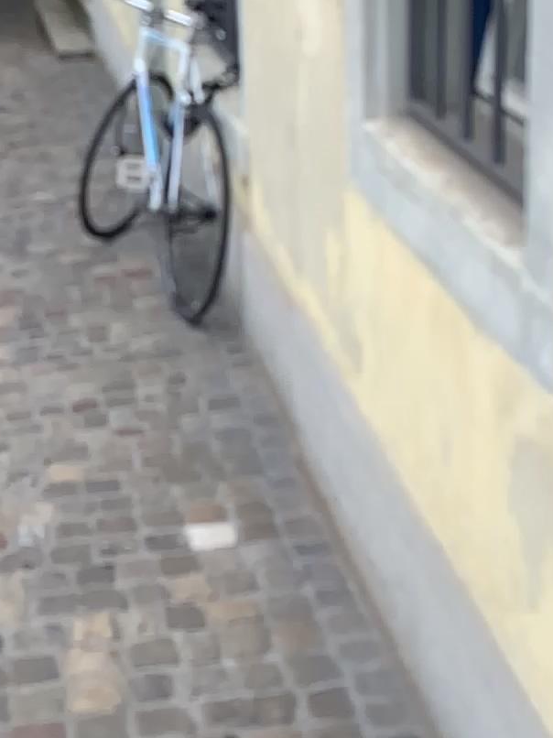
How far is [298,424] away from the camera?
11.9ft

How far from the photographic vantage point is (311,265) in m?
3.44

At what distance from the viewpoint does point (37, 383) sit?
13.3ft

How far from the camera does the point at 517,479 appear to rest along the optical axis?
1963mm

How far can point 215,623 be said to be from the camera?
2.86 meters

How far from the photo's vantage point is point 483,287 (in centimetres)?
205

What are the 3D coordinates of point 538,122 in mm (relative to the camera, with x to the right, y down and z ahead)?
(305, -288, 1680)

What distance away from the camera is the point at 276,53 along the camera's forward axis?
369 centimetres

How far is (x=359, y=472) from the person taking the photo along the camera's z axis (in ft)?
9.54

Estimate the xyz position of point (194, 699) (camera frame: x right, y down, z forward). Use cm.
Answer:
(-15, 58, 262)

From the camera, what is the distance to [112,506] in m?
3.33

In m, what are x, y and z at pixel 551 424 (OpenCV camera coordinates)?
(0.33, 0.06, 1.80)
